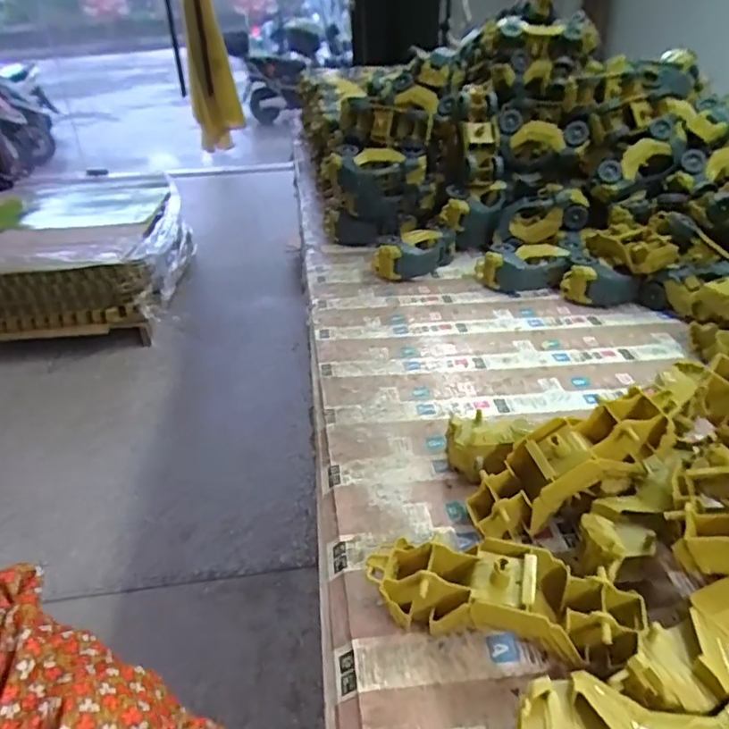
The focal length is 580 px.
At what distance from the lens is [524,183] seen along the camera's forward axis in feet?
3.79

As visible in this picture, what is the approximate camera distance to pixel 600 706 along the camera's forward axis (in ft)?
1.00

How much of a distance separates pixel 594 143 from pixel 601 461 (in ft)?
2.51

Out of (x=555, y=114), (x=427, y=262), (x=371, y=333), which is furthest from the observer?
(x=555, y=114)

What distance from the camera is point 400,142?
110.0 centimetres

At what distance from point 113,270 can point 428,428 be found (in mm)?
2161

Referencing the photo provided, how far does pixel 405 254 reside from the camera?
37.64 inches

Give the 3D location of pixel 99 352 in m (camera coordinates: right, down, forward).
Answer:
(-1.105, -0.050, 2.431)

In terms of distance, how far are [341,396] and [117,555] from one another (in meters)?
1.11

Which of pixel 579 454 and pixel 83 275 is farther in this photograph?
pixel 83 275

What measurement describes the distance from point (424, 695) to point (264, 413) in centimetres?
167.4

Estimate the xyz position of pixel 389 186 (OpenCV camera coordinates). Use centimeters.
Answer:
(4.5, -32.8, 107.4)

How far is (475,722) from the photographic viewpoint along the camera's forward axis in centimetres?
35.2

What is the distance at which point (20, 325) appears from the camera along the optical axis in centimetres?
244.7

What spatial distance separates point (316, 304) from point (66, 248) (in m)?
2.16

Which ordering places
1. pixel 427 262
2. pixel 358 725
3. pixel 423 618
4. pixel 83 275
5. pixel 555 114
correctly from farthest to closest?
1. pixel 83 275
2. pixel 555 114
3. pixel 427 262
4. pixel 423 618
5. pixel 358 725

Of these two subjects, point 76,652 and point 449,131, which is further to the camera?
point 449,131

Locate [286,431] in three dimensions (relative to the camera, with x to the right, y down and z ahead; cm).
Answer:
(-25.4, 21.9, 189.3)

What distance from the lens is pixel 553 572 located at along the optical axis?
0.40 m

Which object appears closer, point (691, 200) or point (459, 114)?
point (691, 200)

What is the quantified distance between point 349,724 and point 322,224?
1.01 m

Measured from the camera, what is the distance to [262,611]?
128.9cm

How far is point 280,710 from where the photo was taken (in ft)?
3.58
